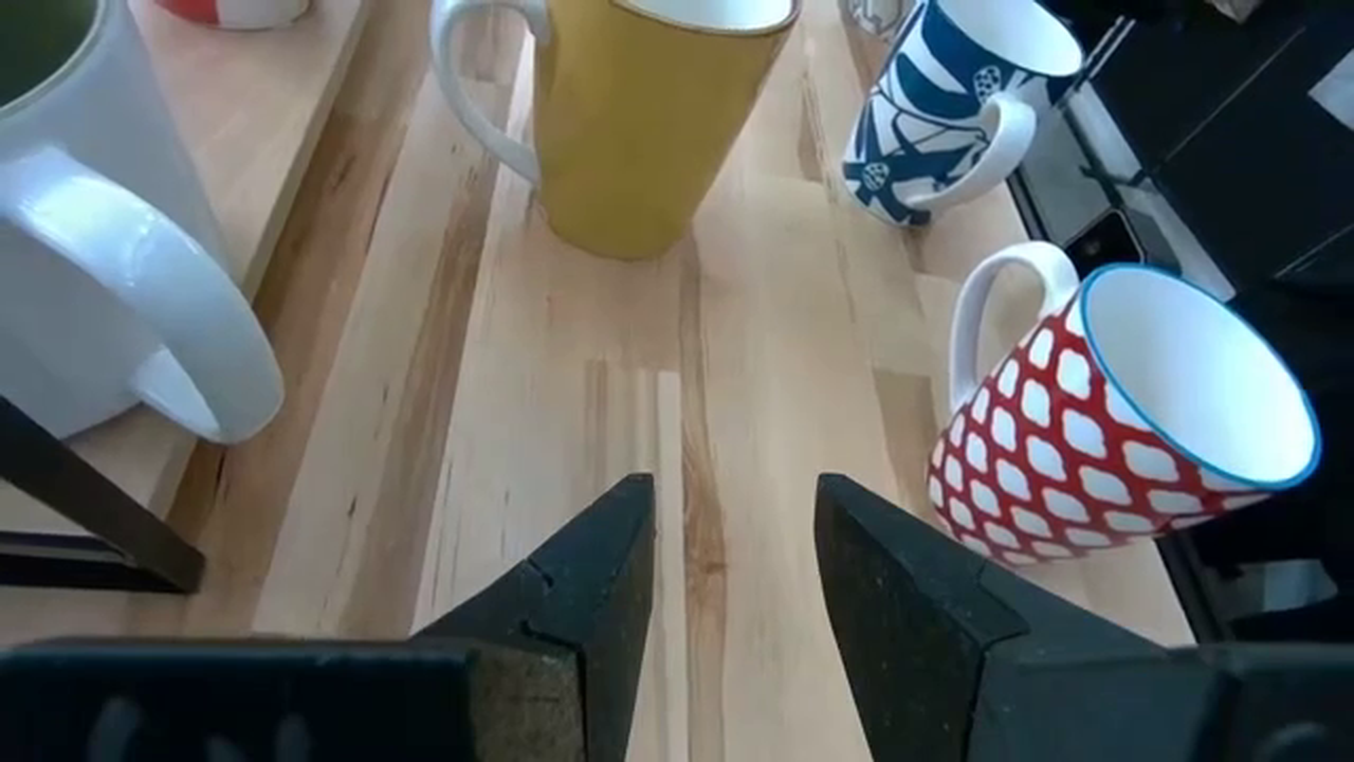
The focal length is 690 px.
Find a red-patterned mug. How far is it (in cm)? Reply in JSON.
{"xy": [1120, 424], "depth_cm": 20.0}
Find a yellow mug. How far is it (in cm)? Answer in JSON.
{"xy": [633, 106], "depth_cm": 24.1}
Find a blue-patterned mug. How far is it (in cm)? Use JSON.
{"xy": [944, 106], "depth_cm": 32.0}
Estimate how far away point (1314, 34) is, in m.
1.713
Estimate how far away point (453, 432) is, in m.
0.245
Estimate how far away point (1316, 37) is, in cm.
170.8
